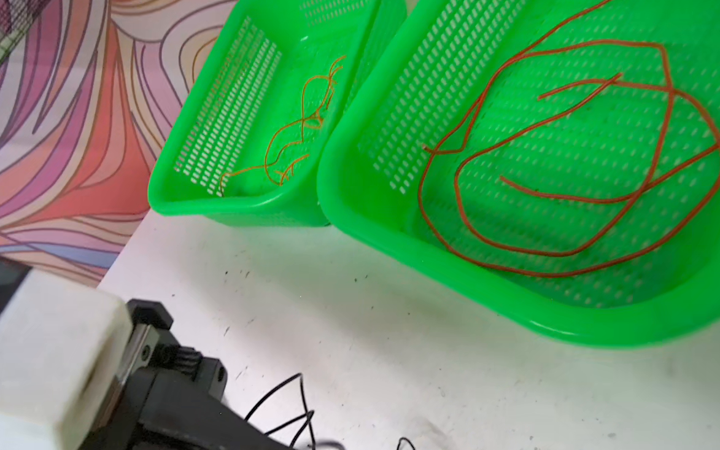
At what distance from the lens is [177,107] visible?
2.374 ft

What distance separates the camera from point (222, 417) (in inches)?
5.90

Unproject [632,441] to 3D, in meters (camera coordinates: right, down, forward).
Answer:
(0.156, 0.117, 0.237)

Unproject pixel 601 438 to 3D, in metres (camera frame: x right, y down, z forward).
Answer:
(0.142, 0.119, 0.244)

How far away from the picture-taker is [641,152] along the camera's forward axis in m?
0.316

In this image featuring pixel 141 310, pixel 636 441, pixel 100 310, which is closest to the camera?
pixel 100 310

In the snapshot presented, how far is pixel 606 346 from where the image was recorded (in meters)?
0.185

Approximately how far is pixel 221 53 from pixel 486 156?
0.388 m

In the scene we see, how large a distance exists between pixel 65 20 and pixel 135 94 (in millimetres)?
123

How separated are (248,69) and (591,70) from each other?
0.431 m

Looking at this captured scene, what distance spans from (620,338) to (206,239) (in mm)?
488

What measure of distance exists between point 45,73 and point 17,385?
2.226 feet

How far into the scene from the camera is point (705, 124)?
11.97 inches

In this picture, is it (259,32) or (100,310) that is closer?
(100,310)

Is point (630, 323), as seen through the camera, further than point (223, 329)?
No

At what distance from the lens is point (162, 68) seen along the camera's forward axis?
692 mm

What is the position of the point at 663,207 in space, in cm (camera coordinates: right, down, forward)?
(20.3, -1.0, 29.1)

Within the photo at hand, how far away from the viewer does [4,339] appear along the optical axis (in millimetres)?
82

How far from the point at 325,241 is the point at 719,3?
36.8cm

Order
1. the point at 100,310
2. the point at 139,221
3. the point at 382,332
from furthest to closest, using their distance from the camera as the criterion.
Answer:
the point at 139,221, the point at 382,332, the point at 100,310

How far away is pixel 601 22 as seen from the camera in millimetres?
391

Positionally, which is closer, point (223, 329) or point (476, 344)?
point (476, 344)

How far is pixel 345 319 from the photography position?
37.4 centimetres
